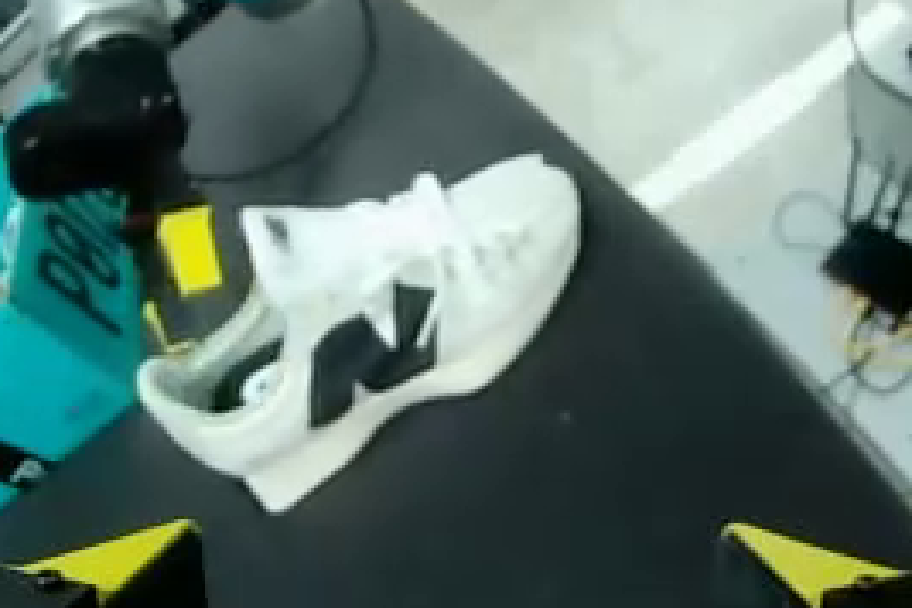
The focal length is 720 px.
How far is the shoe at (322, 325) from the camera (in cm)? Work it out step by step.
True size ≈ 27.9 cm
Opposite edges: (163, 424), (566, 174)
Size in the image = sqrt((566 - 163)^2 + (424 - 174)^2) = 474 px
Distance = focal length * true size / size in the image = 720 * 27.9 / 474 = 42.4 cm
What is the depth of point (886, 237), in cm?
101.7
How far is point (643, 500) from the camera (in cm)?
34.8
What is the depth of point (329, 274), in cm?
37.8
